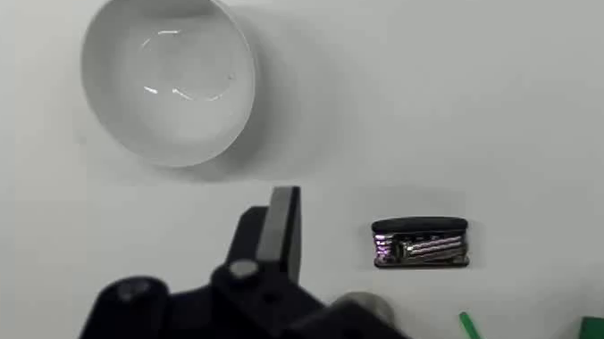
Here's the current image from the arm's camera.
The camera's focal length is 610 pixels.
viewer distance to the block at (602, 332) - 54.9 centimetres.
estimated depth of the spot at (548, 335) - 58.8 centimetres.
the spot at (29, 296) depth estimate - 70.7 centimetres.
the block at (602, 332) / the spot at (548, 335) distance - 5.4 centimetres.
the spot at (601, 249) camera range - 55.1 centimetres.
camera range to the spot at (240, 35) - 51.4 centimetres.
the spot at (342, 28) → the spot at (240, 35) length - 9.3 centimetres.
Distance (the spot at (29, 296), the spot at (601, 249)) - 60.3 centimetres.
